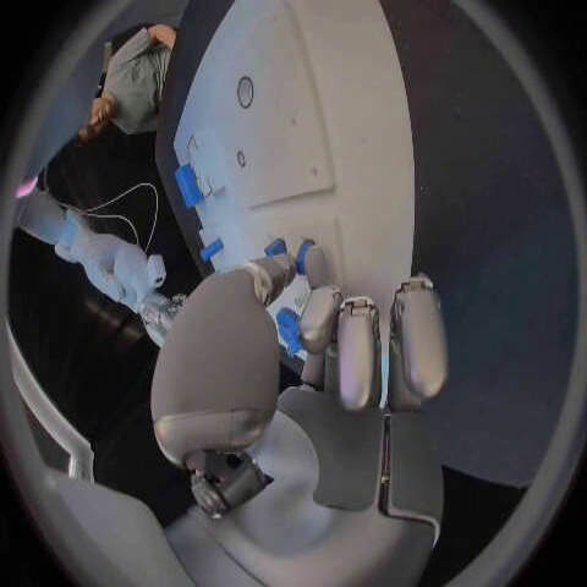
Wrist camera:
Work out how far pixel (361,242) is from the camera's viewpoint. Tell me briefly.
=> It's 11.1cm away.
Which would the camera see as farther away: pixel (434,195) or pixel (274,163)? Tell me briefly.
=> Pixel (274,163) is deeper.
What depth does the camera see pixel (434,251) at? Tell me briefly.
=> About 8.1cm from the camera.
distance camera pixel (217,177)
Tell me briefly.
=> 17.6cm or so.
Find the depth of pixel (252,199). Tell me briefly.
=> Roughly 15.8cm.
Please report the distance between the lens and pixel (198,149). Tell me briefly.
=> Somewhere near 16.3cm.
